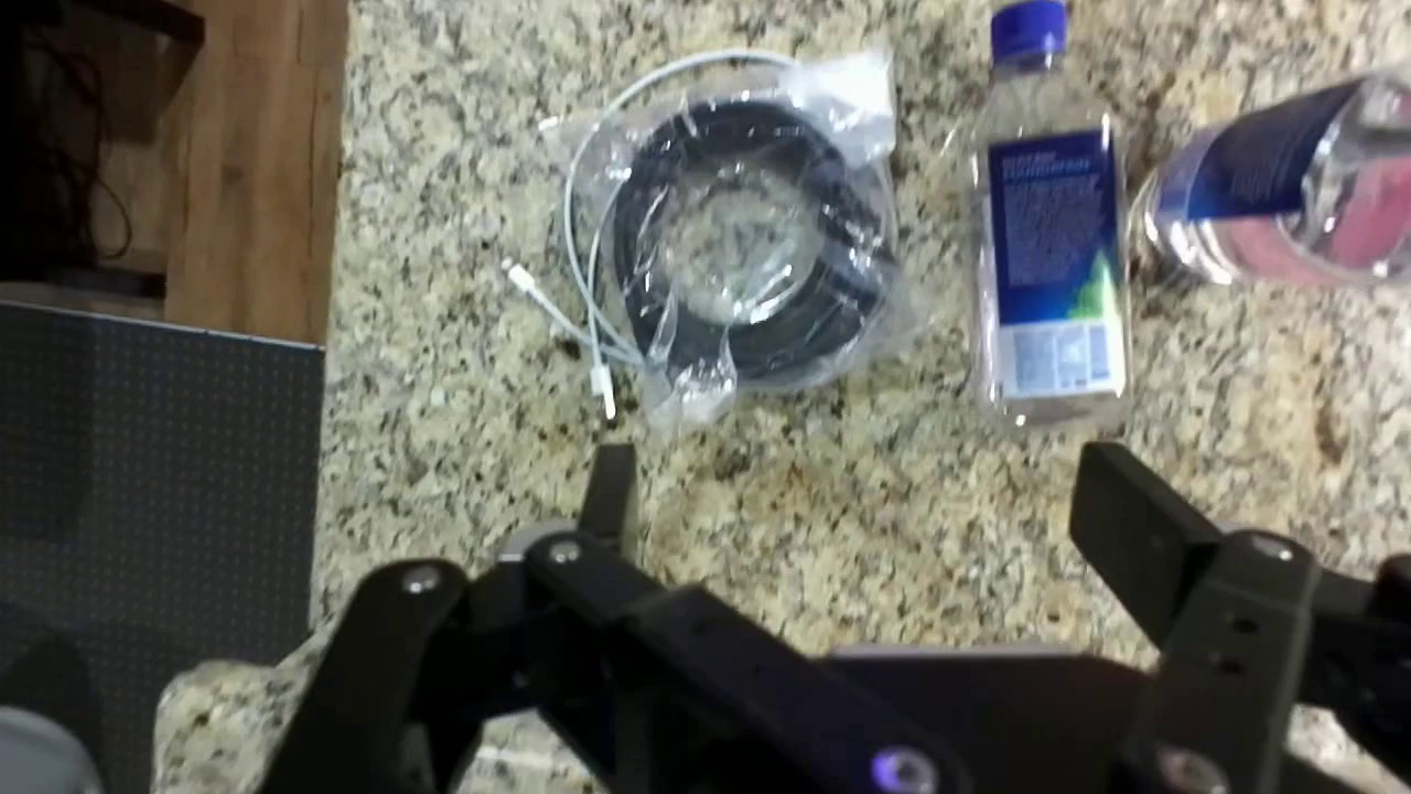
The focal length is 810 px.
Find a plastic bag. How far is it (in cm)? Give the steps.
Location: (732, 216)
Endpoints: (575, 277), (894, 204)
Size in pixels = √((894 − 575)² + (277 − 204)²) = 327 px
Actual size ≈ 16.1 cm
Depth = focal length × actual size / size in pixels = 810 × 16.1 / 327 = 39.9 cm
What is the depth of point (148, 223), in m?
1.303
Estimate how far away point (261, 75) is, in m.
1.263
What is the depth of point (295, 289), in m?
1.302
